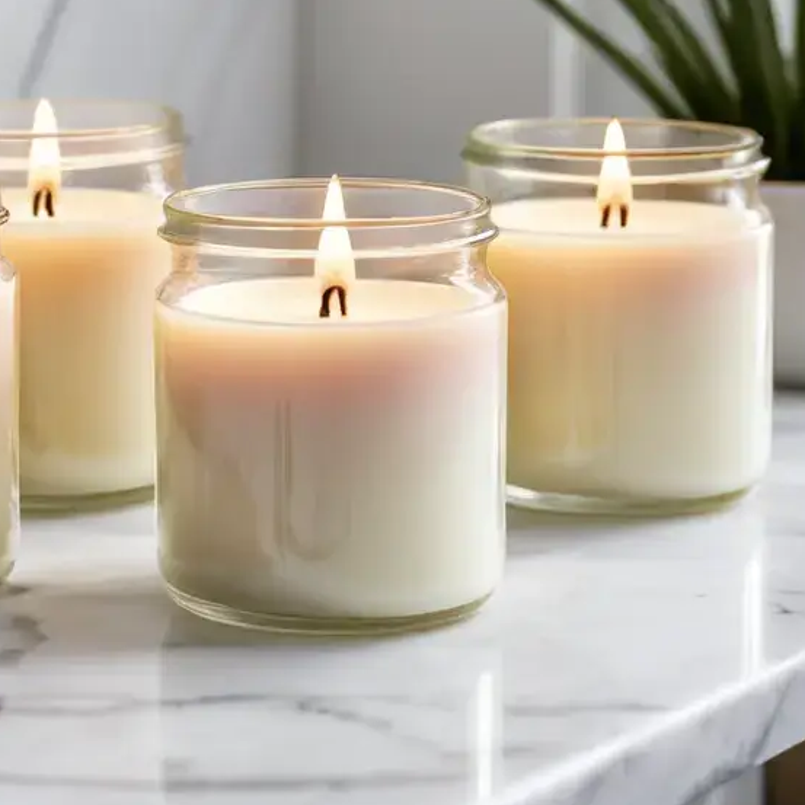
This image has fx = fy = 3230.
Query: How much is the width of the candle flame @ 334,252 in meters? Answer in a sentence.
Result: I'd put it at 0.008 meters.
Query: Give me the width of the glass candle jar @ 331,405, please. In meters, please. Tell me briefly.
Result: The glass candle jar @ 331,405: about 0.079 meters.
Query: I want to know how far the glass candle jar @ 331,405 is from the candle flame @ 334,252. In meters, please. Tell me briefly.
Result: Best guess: 0.035 meters.
